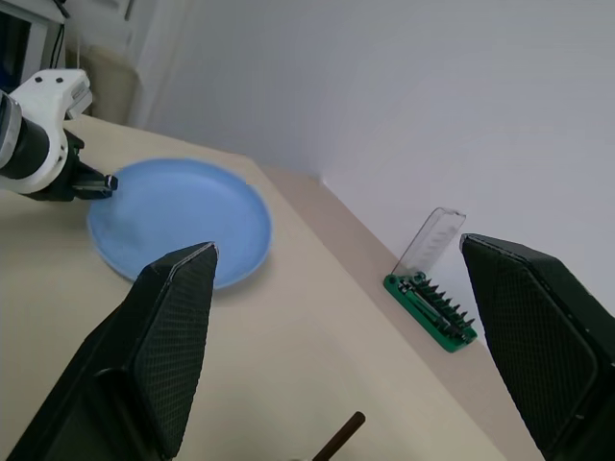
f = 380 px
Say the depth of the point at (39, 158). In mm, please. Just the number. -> 285
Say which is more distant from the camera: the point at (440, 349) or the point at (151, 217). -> point at (440, 349)
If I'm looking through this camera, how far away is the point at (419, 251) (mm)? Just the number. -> 632
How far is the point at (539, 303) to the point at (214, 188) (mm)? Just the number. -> 472
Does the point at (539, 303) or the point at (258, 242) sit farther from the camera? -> point at (258, 242)
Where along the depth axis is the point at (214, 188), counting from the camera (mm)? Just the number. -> 507
